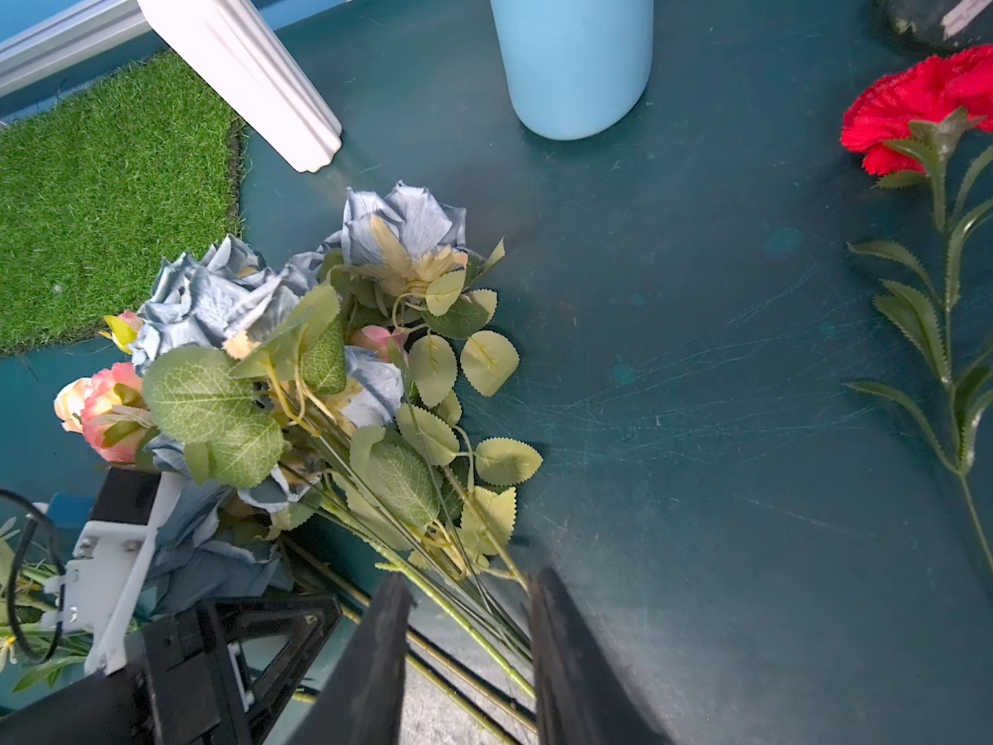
Query: Drawing a vertical line through the red carnation, how many of the blue vase and the red carnation lie strictly to its left in the picture: none or one?
Result: one
Query: If the camera pans right, does the red carnation leave the frame later or earlier than whatever is at the centre right now?
Result: later
